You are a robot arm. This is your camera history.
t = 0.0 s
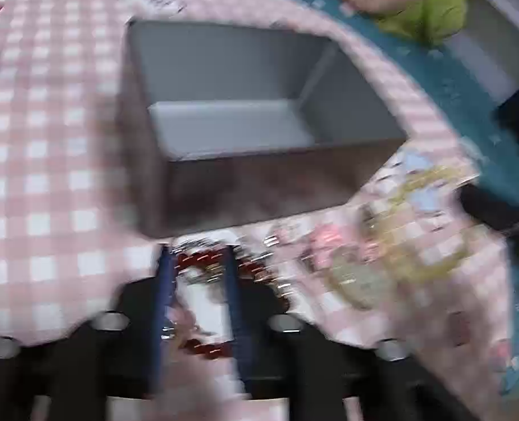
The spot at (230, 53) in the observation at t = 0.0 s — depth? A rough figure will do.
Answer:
about 198 mm
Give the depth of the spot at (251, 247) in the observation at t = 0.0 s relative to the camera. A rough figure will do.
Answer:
about 192 mm
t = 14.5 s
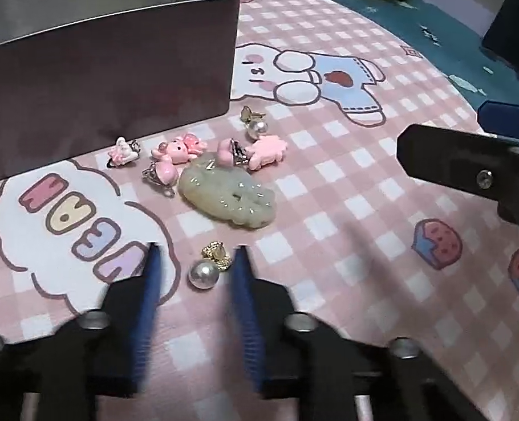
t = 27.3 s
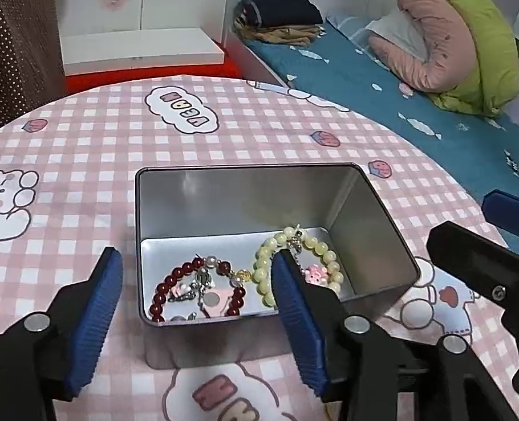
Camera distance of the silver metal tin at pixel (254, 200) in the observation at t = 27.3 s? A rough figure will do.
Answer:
about 227 mm
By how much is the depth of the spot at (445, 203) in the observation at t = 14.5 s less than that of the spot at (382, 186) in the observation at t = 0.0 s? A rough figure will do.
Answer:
89 mm
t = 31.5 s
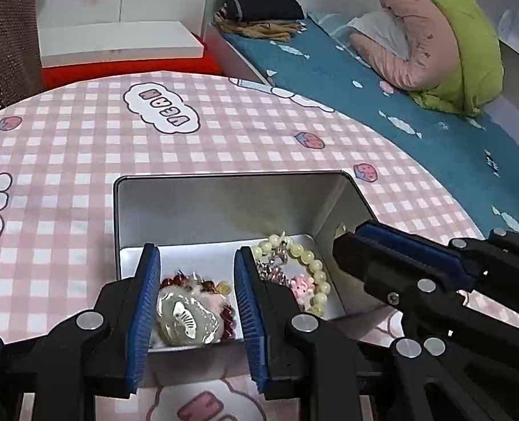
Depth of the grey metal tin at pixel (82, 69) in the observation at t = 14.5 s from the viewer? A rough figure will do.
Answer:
about 118 mm
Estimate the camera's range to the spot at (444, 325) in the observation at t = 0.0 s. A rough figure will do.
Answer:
about 215 mm
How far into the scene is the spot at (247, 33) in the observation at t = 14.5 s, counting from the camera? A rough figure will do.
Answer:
about 246 mm
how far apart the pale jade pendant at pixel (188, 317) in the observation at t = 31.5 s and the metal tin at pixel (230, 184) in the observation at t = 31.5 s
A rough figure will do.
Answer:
about 78 mm
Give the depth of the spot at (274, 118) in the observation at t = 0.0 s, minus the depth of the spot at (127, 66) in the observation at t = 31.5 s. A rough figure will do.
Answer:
-818 mm
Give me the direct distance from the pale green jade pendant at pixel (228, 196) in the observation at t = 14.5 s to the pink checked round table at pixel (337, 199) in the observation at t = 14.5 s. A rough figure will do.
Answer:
about 53 mm
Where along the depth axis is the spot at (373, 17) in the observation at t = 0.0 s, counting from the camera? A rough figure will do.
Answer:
about 1216 mm
